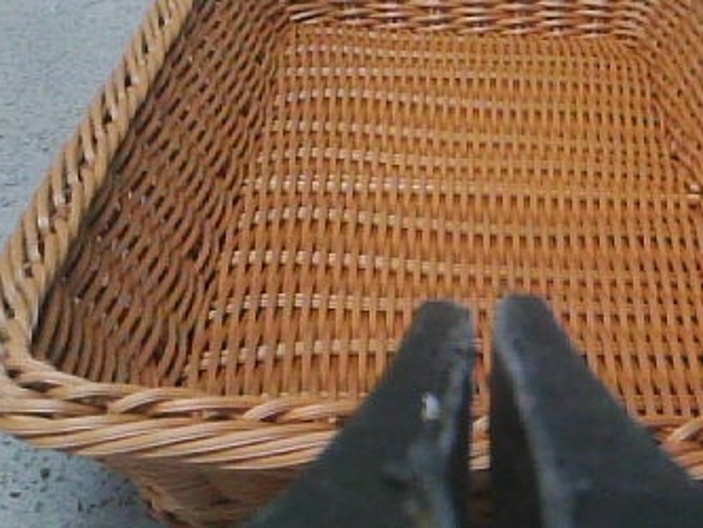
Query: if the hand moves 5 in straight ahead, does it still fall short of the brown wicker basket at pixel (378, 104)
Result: Yep
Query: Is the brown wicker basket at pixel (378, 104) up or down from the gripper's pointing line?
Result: Down
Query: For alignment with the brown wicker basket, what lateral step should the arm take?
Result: 1.5 in left
